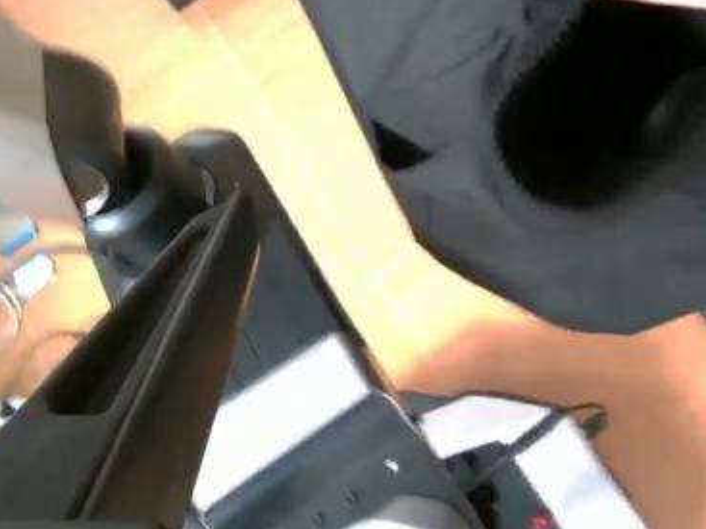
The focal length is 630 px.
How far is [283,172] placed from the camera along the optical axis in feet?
5.211

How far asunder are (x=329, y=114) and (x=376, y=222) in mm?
334

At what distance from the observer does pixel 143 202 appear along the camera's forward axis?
1.401ft

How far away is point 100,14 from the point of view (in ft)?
6.484

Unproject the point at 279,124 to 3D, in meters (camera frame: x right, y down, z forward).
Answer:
(-0.186, -0.365, 1.642)

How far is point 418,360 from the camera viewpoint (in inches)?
52.44

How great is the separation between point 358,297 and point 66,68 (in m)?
1.071

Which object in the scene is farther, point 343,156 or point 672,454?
point 343,156

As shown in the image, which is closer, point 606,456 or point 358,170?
point 606,456

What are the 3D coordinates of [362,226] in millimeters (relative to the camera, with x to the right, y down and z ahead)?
(25, -91, 1471)

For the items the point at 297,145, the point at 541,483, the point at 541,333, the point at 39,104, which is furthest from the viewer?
the point at 297,145

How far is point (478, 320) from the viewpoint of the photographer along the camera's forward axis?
131.1cm

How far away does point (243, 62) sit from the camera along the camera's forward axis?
1.744m

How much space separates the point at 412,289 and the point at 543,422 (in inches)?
19.25

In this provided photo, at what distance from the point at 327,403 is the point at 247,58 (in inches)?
58.97

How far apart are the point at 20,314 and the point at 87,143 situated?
1475mm

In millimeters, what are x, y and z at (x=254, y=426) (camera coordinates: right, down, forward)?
(-65, 109, 436)

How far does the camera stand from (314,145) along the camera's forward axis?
158.5cm

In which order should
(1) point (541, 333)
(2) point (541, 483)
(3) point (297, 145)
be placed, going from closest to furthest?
1. (2) point (541, 483)
2. (1) point (541, 333)
3. (3) point (297, 145)

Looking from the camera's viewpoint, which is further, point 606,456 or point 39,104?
point 606,456

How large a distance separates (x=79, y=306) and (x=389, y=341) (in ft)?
2.584

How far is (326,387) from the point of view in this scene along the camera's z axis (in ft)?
1.418

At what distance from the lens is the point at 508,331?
1.278 m
